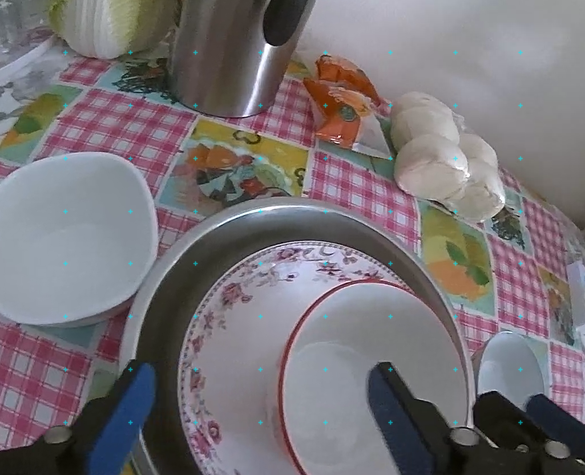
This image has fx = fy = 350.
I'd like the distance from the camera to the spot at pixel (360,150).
36.2 centimeters
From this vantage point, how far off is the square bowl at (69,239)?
21.8 centimeters
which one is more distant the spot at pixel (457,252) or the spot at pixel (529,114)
The spot at pixel (529,114)
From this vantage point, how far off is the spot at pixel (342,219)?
24.5 centimeters
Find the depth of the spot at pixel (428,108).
36.6 centimeters
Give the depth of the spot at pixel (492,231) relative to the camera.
41.9 centimeters
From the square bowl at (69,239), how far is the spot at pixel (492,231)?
47.7 centimeters
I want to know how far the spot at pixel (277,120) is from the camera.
36.5 centimeters
